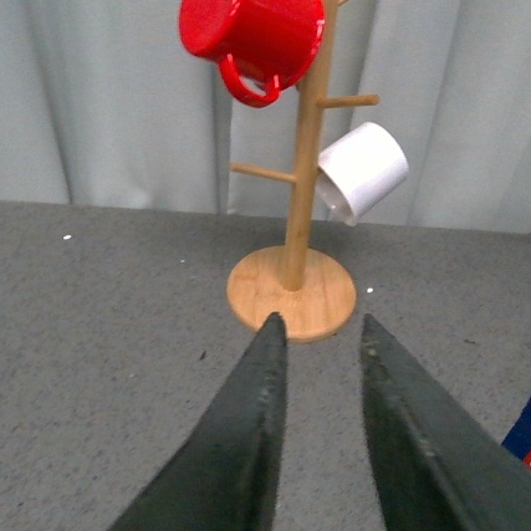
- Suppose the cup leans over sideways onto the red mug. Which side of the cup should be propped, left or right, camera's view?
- left
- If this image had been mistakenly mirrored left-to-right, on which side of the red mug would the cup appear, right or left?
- left
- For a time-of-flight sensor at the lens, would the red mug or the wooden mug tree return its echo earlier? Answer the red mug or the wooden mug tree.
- the red mug
